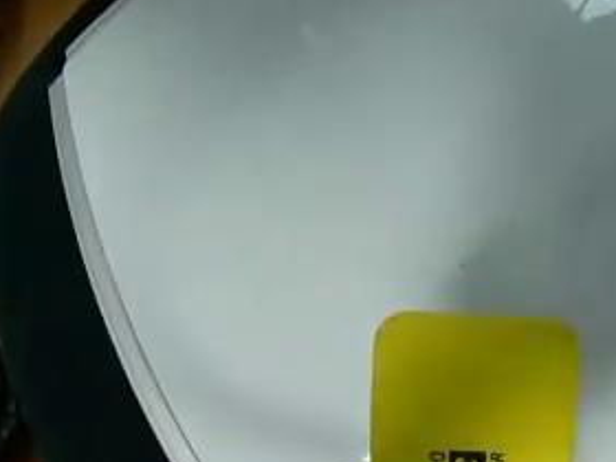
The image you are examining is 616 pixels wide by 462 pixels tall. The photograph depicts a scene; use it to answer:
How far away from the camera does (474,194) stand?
18.6 centimetres

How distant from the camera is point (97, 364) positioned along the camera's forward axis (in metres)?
0.25

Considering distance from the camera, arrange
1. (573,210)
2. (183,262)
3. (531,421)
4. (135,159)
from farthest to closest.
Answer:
(135,159), (183,262), (573,210), (531,421)

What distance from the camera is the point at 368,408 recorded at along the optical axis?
18.4cm

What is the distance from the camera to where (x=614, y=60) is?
176 millimetres

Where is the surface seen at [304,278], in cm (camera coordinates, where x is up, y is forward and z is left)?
(-2.1, 20.6, 0.1)

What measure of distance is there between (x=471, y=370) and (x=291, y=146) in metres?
0.15

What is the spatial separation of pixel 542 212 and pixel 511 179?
0.064ft

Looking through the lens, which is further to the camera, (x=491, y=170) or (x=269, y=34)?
(x=269, y=34)

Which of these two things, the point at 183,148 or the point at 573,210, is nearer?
the point at 573,210

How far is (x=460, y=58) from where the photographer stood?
0.662 ft

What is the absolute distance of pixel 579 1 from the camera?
7.41 inches

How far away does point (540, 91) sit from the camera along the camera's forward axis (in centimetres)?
18.5

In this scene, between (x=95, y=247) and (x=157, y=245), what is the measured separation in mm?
52

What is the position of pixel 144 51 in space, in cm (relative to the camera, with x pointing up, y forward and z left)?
(12.0, 28.2, 11.7)

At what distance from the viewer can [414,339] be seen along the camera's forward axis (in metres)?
0.10

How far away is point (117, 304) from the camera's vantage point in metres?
0.25

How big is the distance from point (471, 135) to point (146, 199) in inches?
6.79

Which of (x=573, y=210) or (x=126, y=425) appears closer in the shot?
(x=573, y=210)

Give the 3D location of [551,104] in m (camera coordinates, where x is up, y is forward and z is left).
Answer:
(0.061, 0.182, -0.102)

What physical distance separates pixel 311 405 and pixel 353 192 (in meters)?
0.10

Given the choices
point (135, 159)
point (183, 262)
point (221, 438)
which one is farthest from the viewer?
point (135, 159)

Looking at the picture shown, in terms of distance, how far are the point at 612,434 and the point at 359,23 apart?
230mm
